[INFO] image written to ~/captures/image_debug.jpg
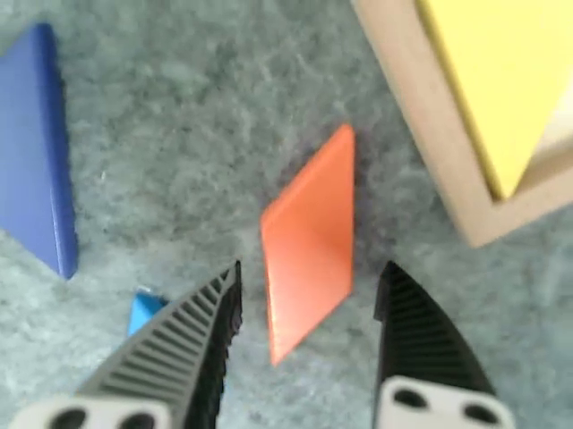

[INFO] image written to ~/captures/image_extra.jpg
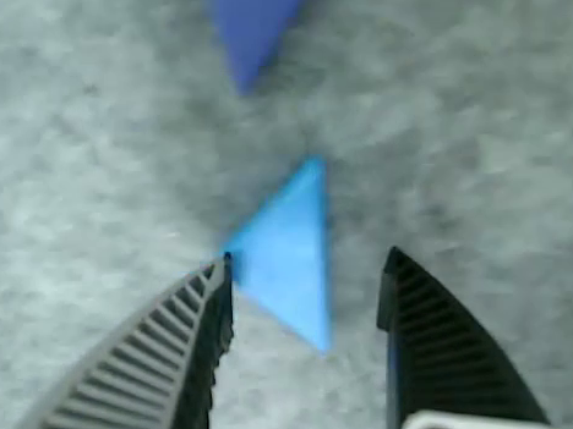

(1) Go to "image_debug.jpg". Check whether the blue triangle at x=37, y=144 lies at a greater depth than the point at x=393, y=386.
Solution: yes
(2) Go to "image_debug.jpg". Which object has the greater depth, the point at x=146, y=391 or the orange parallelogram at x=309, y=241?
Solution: the orange parallelogram at x=309, y=241
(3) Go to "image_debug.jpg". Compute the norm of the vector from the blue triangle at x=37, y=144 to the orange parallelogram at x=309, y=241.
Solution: approx. 7.5 cm
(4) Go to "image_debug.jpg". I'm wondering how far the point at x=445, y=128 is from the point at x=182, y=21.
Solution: approx. 7.2 cm
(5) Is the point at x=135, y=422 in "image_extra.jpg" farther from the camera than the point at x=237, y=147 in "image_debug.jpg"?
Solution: no
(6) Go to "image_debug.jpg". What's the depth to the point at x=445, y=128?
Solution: approx. 10.7 cm
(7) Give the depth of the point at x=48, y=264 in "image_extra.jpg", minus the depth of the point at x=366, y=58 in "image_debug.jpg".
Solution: 2.5 cm
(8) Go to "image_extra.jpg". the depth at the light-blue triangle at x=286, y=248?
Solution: approx. 11.8 cm
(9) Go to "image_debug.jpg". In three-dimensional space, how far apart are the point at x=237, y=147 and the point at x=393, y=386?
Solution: approx. 7.0 cm
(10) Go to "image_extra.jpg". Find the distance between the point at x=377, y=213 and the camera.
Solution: approx. 12.3 cm
